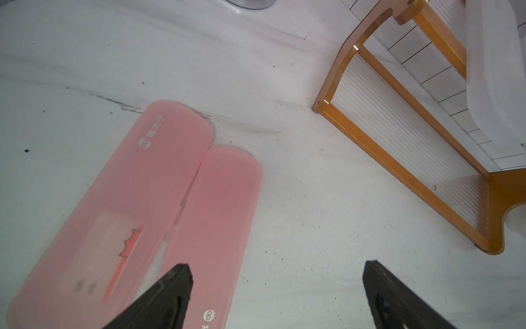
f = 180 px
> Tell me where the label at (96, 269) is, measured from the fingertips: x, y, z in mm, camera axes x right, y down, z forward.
(-150, 33, 63)
